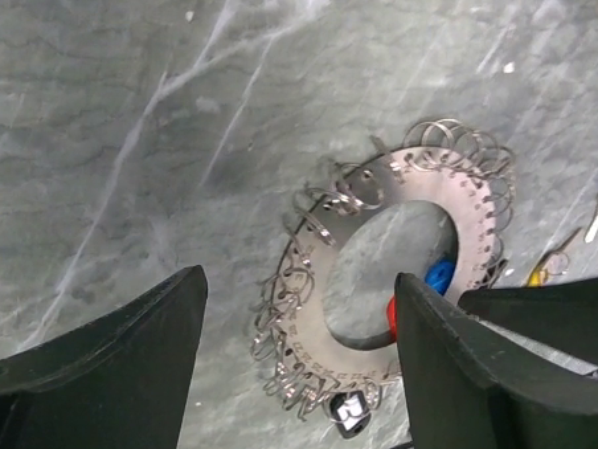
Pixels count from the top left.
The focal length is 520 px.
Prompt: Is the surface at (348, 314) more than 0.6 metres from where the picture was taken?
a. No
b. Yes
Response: a

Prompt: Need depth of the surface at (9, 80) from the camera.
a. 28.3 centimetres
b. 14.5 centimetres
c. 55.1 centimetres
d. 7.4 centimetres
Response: b

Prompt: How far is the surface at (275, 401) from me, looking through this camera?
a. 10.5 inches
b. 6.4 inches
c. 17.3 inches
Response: a

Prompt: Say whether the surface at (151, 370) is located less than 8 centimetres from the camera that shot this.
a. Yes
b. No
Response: b

